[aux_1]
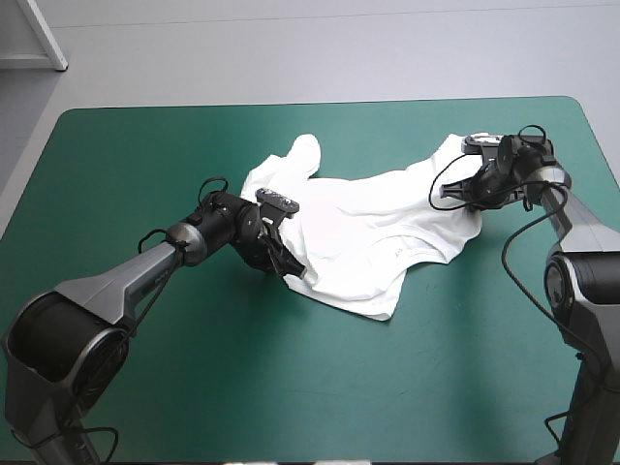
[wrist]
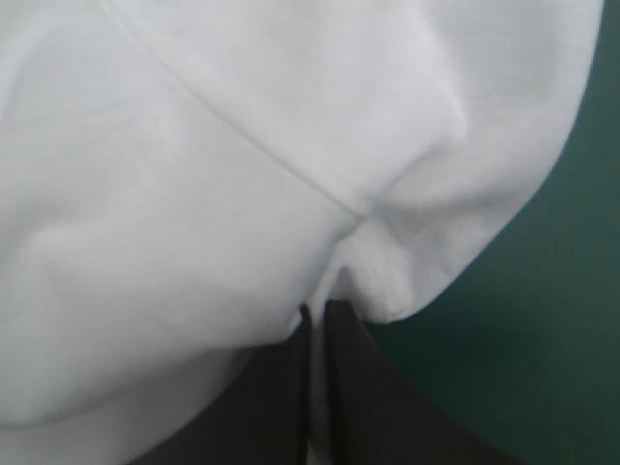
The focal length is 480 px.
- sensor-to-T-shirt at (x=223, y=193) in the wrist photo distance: 12 centimetres.
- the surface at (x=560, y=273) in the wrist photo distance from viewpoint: 12 centimetres.
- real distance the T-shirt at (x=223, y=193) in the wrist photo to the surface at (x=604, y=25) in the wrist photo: 10 centimetres.
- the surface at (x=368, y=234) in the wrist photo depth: 12 centimetres.
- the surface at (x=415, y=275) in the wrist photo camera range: 12 centimetres.
